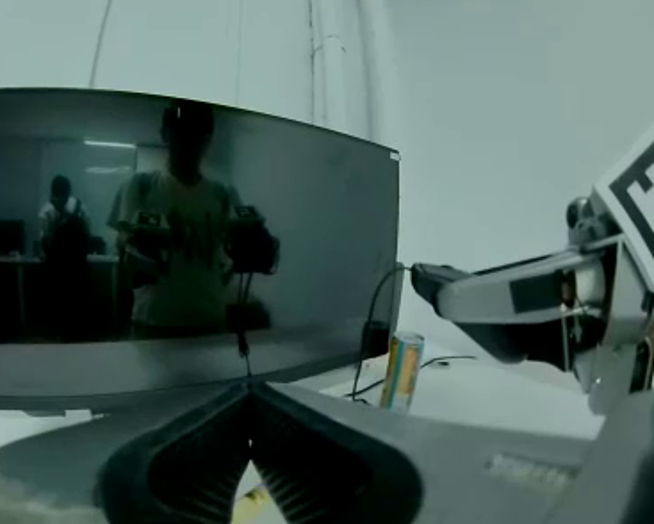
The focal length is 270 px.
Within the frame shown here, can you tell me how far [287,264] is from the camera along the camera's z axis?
346 mm

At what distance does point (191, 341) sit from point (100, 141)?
0.802 feet

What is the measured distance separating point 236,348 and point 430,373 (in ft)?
1.679

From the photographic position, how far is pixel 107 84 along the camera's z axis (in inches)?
12.40

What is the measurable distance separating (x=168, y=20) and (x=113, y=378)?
663 mm

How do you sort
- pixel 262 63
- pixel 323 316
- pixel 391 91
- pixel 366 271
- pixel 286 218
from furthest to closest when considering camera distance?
pixel 391 91 > pixel 262 63 > pixel 366 271 > pixel 323 316 > pixel 286 218

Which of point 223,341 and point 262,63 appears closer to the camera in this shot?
point 223,341

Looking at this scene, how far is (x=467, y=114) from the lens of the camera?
0.705m

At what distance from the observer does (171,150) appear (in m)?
0.235

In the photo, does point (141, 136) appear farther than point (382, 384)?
No

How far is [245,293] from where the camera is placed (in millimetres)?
313

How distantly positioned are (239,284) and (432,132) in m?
0.772

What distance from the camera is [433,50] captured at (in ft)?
2.389

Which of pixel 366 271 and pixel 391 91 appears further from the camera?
pixel 391 91

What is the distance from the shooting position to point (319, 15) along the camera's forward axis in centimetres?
53.7

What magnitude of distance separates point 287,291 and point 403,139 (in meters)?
0.743

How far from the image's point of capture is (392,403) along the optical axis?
18.35 inches

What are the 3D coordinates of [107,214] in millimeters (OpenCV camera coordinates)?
(-212, -46, 202)

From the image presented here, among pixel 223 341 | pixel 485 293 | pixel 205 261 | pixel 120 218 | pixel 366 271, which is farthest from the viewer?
pixel 366 271

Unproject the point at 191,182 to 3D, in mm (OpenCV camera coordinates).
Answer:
(-141, -86, 253)

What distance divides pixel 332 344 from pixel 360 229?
182 millimetres

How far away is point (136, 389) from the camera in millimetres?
240

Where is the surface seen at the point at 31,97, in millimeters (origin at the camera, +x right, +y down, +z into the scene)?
(-276, -167, 129)
